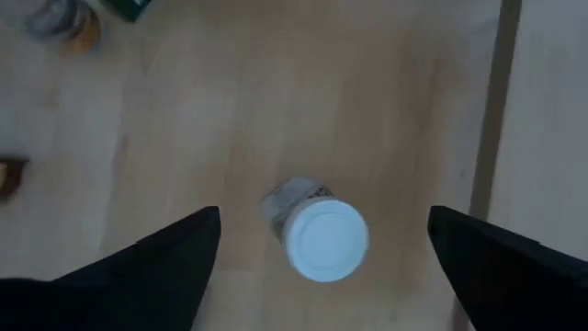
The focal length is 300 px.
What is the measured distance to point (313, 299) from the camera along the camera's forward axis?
0.898 ft

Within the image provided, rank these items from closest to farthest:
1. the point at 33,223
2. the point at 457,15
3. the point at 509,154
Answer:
the point at 509,154 < the point at 33,223 < the point at 457,15

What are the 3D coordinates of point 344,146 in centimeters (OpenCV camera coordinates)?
(4.2, -1.8, 27.1)

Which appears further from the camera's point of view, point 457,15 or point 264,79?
point 457,15

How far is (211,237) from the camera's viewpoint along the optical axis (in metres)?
0.097

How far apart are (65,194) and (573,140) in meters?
0.324

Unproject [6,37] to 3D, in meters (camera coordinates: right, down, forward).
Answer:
(-0.209, -0.093, 0.214)

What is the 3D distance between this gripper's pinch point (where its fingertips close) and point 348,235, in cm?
6.2

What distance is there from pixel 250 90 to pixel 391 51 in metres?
0.135

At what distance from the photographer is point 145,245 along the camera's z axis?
7.2cm

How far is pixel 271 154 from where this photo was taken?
0.845 ft

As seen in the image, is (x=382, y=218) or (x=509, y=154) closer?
(x=509, y=154)

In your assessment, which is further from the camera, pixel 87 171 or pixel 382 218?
pixel 382 218

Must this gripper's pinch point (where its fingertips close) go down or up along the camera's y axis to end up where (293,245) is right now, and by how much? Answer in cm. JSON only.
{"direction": "down", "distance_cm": 2.4}

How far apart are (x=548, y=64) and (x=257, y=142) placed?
0.192m

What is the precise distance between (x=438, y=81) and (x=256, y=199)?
0.206 meters

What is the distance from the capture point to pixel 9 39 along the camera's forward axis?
8.42 inches

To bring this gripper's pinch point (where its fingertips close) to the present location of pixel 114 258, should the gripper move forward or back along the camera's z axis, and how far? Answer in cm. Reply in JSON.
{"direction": "back", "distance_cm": 4.3}

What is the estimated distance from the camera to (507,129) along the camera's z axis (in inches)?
5.38

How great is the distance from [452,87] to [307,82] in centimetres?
14.6

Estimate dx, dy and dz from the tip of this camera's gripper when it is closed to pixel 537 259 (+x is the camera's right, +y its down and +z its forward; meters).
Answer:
(0.043, 0.002, -0.043)

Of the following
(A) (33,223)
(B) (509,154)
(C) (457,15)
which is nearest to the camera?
(B) (509,154)

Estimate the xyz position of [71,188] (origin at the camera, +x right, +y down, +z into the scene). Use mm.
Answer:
(-174, 17, 228)

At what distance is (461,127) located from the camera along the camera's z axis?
29.5 cm

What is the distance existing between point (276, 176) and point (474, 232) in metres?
0.190

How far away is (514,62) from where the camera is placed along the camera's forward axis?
136mm

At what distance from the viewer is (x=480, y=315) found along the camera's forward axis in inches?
3.18
